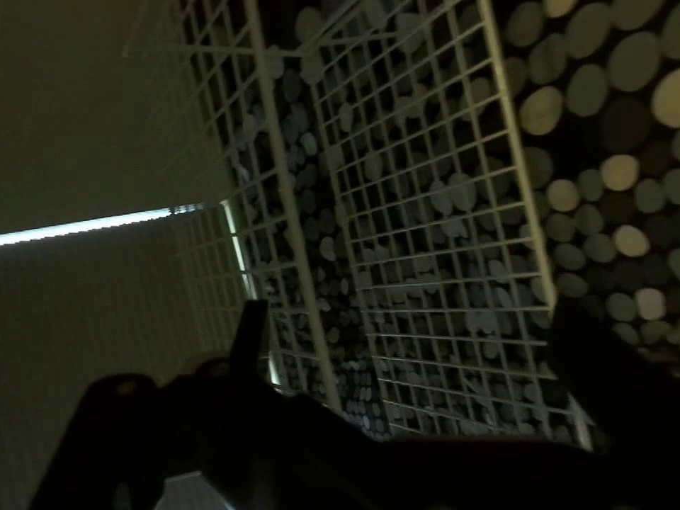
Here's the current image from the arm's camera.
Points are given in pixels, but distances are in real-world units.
How much distance lies between point 581,295 and point 161,370, point to point? about 78.1 centimetres
Depth reading at point 90,137? about 99.6 centimetres
How far back from the lens is point 31,293? about 91.8 centimetres
distance camera point 161,370 about 100.1 centimetres
Which is farther out, point 581,295 or point 161,336? point 161,336
